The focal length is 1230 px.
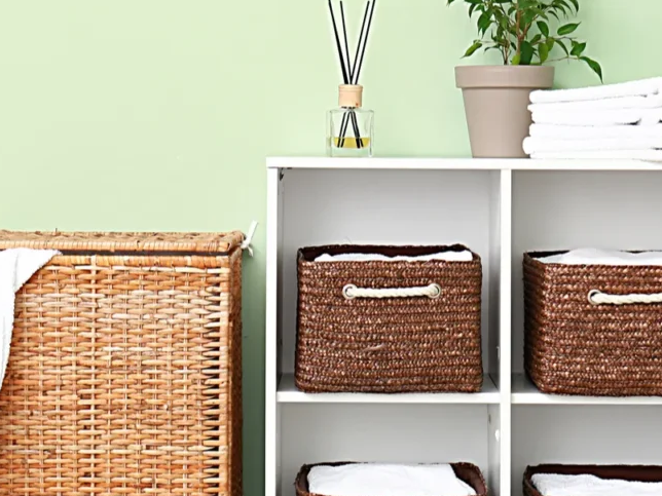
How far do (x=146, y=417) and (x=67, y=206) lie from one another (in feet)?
1.72

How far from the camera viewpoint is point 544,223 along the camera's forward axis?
2323mm

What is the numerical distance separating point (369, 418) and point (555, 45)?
0.80 meters

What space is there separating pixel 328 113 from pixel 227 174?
0.24m

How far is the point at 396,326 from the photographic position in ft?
6.66

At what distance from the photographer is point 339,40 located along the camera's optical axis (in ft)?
7.57

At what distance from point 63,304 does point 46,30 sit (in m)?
0.61

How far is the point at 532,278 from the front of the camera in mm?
2137

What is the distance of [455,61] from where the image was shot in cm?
232

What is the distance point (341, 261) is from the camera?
2.04 meters

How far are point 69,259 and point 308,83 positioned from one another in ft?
1.95

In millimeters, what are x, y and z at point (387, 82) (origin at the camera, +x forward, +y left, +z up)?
(2328, -106, 313)

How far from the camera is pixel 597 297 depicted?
6.56ft

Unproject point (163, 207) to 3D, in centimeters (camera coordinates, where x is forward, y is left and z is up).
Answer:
(235, 32, 8)

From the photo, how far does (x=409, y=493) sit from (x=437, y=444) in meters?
0.27

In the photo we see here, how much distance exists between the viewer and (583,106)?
2063 mm

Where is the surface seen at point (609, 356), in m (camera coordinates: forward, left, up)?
(2.02, -0.46, -0.18)

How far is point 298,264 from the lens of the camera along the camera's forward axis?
207 cm
